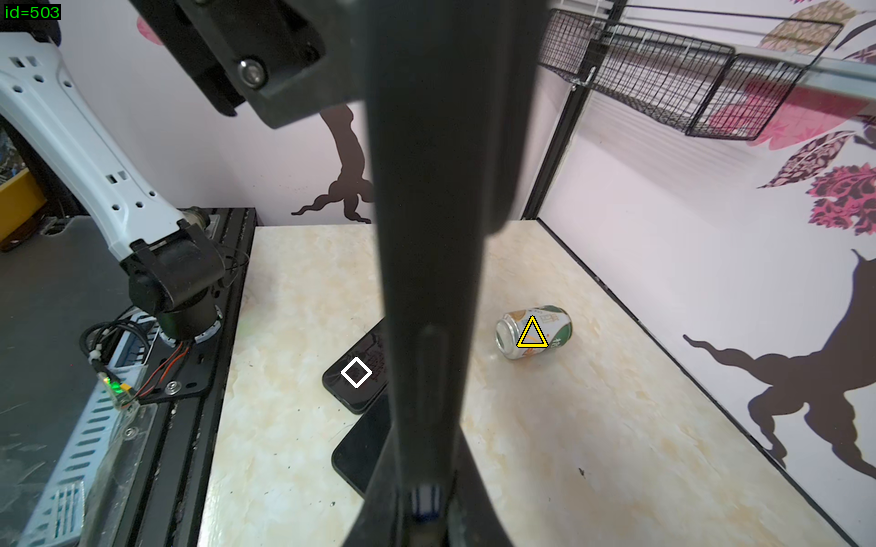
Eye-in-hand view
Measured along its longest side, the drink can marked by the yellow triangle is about 122 millimetres.
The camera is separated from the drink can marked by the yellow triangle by 457 millimetres.
